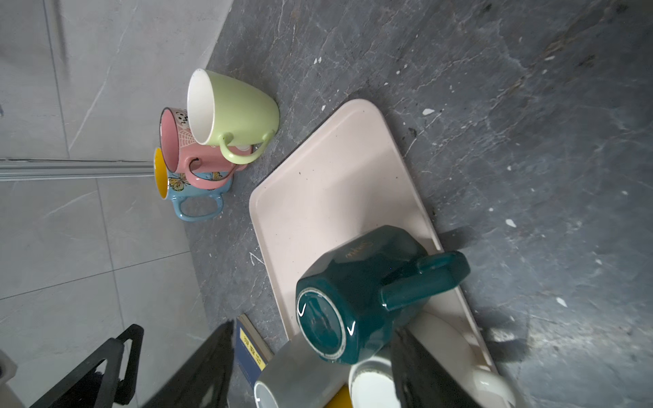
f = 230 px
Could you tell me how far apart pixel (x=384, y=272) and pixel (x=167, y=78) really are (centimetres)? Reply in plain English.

In the real scene, pixel (x=384, y=272) and pixel (x=167, y=78) are separated by 59.3 centimeters, point to point.

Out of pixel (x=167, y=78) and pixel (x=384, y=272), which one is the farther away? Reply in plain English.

Comparing pixel (x=384, y=272) and pixel (x=167, y=78), the more distant object is pixel (x=167, y=78).

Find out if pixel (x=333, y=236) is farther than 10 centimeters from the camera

Yes.

